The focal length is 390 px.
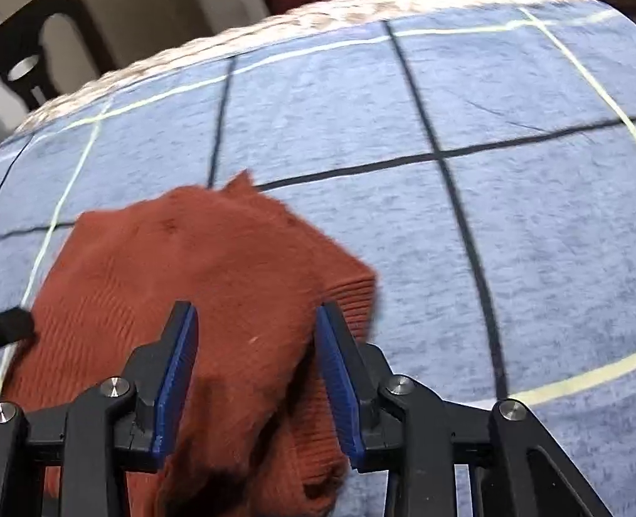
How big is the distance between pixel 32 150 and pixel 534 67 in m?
0.565

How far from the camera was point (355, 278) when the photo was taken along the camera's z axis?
18.1 centimetres

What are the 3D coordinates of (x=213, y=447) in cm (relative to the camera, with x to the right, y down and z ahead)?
(-3.4, 6.8, 12.2)

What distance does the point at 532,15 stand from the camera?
291 mm

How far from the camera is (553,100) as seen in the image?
0.232 m

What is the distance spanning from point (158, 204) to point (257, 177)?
7.1cm

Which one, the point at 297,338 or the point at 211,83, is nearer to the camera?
the point at 297,338

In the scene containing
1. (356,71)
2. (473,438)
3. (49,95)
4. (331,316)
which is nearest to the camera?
(473,438)

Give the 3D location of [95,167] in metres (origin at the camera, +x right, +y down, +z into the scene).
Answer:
(-0.212, -0.085, 0.319)

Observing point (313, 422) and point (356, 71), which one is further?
point (356, 71)

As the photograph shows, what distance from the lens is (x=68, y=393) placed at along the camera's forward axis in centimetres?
15.3

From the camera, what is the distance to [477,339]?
0.168m

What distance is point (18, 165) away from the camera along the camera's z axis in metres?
0.372

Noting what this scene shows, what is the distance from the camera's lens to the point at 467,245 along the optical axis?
0.195 m

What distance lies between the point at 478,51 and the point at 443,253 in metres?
0.201

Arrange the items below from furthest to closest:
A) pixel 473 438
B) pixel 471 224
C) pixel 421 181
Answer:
pixel 421 181 > pixel 471 224 > pixel 473 438

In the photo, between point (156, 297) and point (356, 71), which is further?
point (356, 71)

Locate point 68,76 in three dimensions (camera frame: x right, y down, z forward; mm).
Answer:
(-680, -501, 819)

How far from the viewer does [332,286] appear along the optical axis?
0.177 metres

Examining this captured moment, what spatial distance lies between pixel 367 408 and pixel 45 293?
0.210m

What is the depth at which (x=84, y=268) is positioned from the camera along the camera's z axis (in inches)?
7.94

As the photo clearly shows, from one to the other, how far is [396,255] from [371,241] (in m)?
0.017

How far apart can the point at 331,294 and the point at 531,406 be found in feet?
0.355
